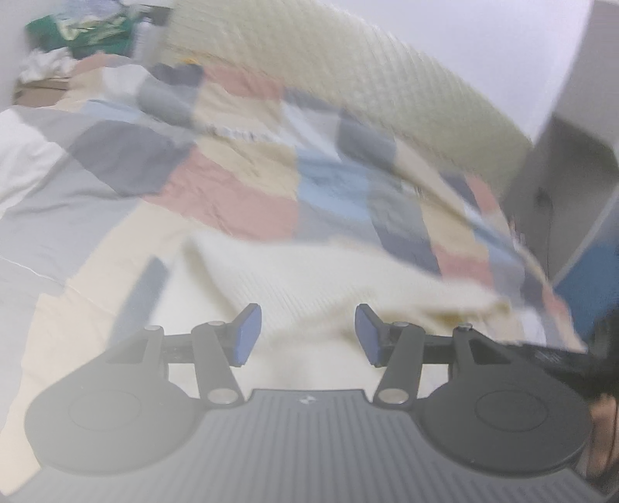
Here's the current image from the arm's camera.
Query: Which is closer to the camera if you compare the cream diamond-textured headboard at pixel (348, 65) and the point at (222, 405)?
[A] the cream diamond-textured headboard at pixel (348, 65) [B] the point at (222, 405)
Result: [B]
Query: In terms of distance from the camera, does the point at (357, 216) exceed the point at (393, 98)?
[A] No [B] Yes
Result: [A]
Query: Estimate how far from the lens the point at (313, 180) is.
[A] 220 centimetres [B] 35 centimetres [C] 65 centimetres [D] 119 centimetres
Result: [C]
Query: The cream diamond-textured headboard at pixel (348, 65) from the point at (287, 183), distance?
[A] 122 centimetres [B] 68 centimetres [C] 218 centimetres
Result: [B]
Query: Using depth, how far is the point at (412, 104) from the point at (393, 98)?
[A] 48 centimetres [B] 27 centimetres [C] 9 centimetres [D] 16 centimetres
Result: [C]
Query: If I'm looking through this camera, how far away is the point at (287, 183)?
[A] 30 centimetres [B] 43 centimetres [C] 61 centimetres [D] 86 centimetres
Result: [C]
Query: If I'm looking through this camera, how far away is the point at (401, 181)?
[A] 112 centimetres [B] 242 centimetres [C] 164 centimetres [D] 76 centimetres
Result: [D]
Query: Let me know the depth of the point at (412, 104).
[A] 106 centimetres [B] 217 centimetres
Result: [A]
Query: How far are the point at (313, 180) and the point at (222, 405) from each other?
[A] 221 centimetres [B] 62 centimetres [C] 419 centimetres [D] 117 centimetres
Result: [B]
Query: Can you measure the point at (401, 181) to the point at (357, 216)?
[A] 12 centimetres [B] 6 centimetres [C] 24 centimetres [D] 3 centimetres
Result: [C]
